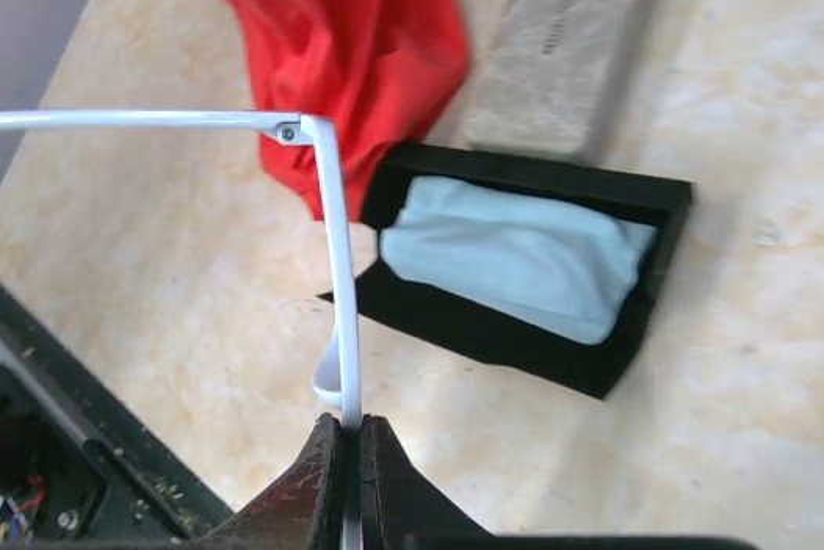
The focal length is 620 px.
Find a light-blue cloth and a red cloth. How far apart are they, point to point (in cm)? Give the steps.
Light-blue cloth: pixel (549, 262), depth ≈ 29.8 cm
Red cloth: pixel (356, 43), depth ≈ 33.1 cm
Offset across the image ≈ 15.6 cm
Depth offset = 33.1 − 29.8 = 3.3 cm
Total distance = √(offset across the image² + depth offset²) = √(15.6² + 3.3²) = 15.9 cm
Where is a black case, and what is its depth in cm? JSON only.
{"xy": [423, 312], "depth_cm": 32.7}
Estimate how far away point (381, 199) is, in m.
0.347
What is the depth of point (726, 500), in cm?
25.3
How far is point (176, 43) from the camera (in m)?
0.520
